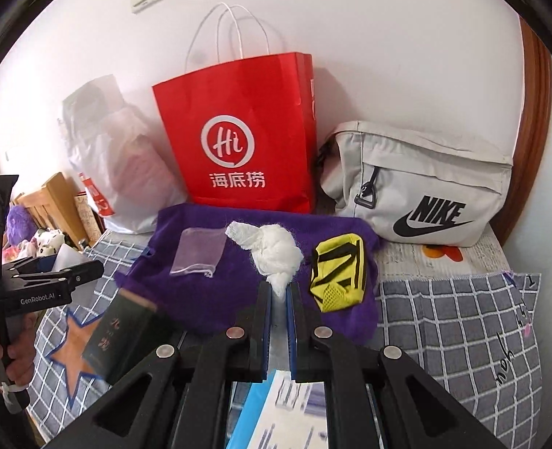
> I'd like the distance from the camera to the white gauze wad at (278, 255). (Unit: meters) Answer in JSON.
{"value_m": 0.123}
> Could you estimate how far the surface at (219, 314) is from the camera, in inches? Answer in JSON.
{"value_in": 10.4}
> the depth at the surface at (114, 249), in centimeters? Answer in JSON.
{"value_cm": 38.7}
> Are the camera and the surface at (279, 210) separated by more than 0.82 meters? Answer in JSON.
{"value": false}
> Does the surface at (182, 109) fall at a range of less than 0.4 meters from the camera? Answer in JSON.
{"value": true}
